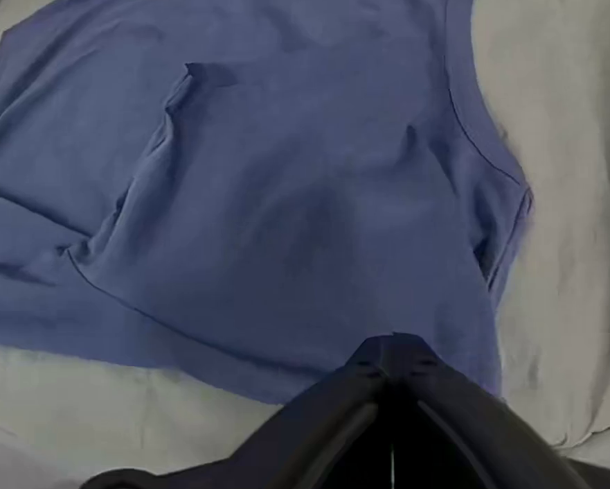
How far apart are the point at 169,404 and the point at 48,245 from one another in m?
0.144

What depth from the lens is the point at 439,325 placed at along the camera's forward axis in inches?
6.30

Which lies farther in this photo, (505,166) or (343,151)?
(343,151)

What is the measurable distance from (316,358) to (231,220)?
83 millimetres

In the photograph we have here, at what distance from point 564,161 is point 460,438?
0.537 feet

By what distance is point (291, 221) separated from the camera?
19.7 centimetres

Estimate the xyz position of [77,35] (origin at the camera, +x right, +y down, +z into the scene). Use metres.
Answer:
(-0.282, -0.224, 0.376)

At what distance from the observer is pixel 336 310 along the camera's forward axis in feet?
0.577

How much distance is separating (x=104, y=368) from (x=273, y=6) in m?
0.283

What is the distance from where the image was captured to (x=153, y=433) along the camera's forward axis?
186mm

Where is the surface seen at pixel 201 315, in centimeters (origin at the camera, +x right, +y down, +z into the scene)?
(-5.2, 3.6, 19.5)

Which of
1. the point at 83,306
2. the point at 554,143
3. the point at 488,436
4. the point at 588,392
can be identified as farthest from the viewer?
the point at 83,306

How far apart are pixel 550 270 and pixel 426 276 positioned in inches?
2.28

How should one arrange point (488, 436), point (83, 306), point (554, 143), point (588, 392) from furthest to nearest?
point (83, 306) → point (554, 143) → point (588, 392) → point (488, 436)

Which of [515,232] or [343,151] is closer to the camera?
[515,232]

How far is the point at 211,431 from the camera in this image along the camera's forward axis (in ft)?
0.590

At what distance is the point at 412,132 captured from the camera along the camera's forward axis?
0.197 metres

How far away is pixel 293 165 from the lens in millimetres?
207

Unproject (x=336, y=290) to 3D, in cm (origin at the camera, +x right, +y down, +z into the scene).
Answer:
(1.4, 2.1, 17.8)

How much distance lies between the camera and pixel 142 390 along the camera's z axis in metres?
0.198

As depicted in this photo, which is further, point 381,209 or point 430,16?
point 430,16

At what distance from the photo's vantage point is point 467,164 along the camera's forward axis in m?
0.181

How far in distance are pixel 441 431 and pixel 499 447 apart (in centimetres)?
1.3
